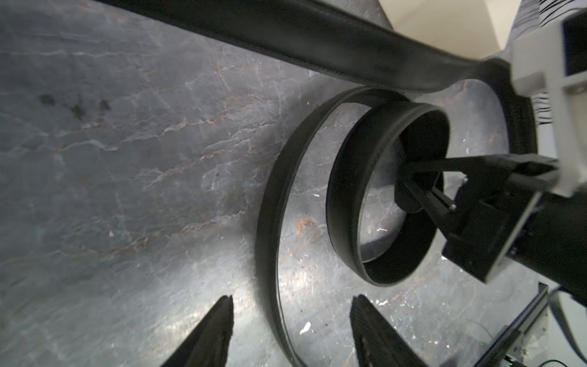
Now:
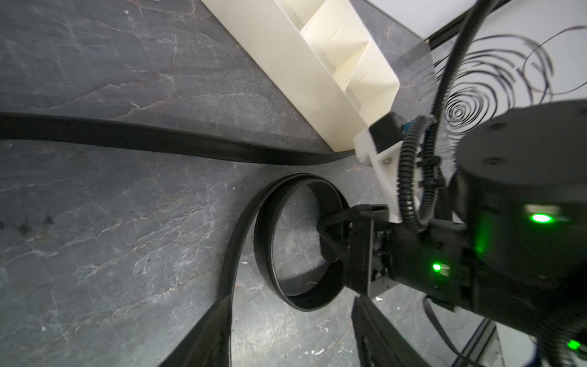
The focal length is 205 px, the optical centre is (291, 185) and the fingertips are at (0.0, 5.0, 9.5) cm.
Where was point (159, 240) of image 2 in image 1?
[227, 152]
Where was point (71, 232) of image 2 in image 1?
[131, 125]
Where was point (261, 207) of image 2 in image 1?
[348, 136]
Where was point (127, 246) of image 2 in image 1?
[194, 154]
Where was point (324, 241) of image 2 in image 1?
[406, 188]
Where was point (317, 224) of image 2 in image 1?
[399, 165]
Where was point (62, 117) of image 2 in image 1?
out of view
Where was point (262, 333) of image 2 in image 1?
[330, 275]
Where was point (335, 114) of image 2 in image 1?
[447, 17]
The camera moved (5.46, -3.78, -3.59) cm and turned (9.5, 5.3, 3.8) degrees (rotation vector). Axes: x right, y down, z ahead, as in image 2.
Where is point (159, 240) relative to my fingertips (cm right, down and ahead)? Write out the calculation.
Same point in image 1: (227, 152)
Lens distortion: small, but non-square pixels can throw off triangulation
Estimated depth ≈ 17.3 cm
Right of the camera ≈ -11.2 cm
Down from the camera ≈ 4.4 cm
Offset = (right, down, depth) − fingertips = (-11.2, 4.4, 17.3) − (0.0, 5.0, 9.5) = (-11.2, -0.6, 7.8) cm
Between the fingers? no
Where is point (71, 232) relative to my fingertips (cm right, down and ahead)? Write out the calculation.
Same point in image 1: (131, 125)
Lens distortion: small, but non-square pixels can throw off triangulation
Estimated depth ≈ 14.5 cm
Right of the camera = (x − centre x) × depth ÷ focal length = (71 − 291) × 14.5 ÷ 205 = -15.6 cm
Down from the camera = (y − centre y) × depth ÷ focal length = (232 − 185) × 14.5 ÷ 205 = 3.3 cm
Offset = (right, down, depth) − fingertips = (-15.6, 3.3, 14.5) − (0.0, 5.0, 9.5) = (-15.6, -1.7, 5.0) cm
Between the fingers? no
